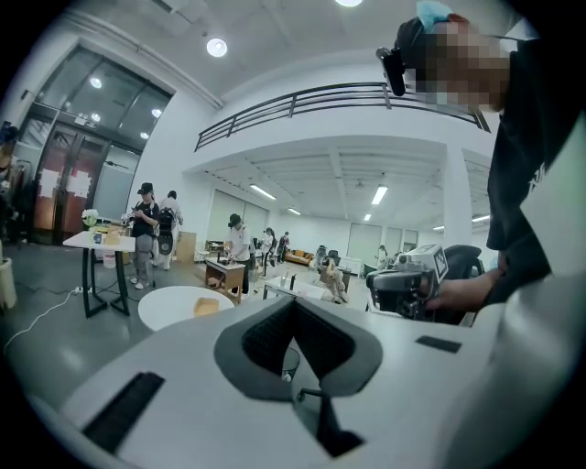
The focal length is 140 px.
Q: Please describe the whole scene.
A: Dark gripper jaws on a pale body occupy the foreground, while a person in dark clothing with a blurred face and a head-mounted device stands at the right, holding a piece of equipment. Beyond them, several other people are spread around a large room with tables and ceiling lights. Tall glass panels and reddish-brown doors are at the left, and a railing runs along an upper level.
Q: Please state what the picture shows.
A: The picture shows a wide-angle view from a gripper with dark jaws, looking out over a large bright room where several people are standing or sitting among tables.
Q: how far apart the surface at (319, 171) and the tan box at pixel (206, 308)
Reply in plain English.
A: My estimate is 3.0 meters.
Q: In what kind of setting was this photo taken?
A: The photo was taken indoors, in a spacious room with white walls, a grey floor and an upper level with a dark railing.
